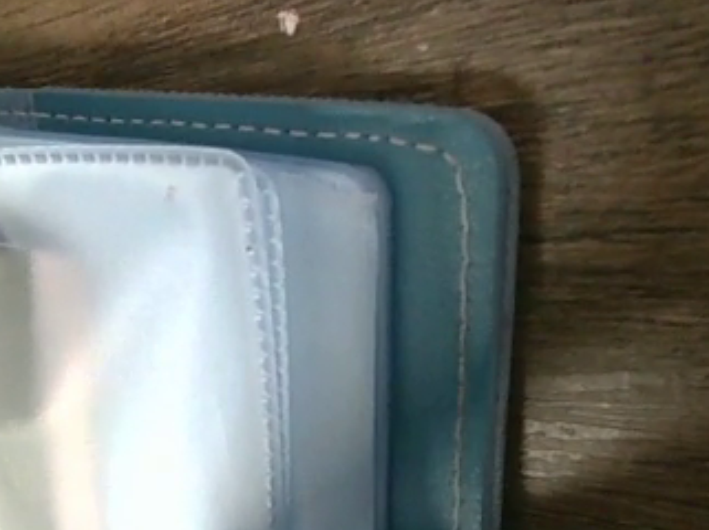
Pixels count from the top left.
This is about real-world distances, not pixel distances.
Going straight from the spot at (513, 400) to the spot at (135, 438) covers 3.9 cm.
The depth of the spot at (34, 151) is 8.4 cm.
From the viewpoint of this photo, the spot at (244, 160) is 7.4 cm away.
The estimated depth of the spot at (135, 438) from the camera is 8.8 cm.
The estimated distance from the spot at (650, 237) to the spot at (67, 182) is 5.2 cm.
From the viewpoint of this photo, the spot at (650, 237) is 7.0 cm away.
The camera depth at the spot at (522, 429) is 8.1 cm.
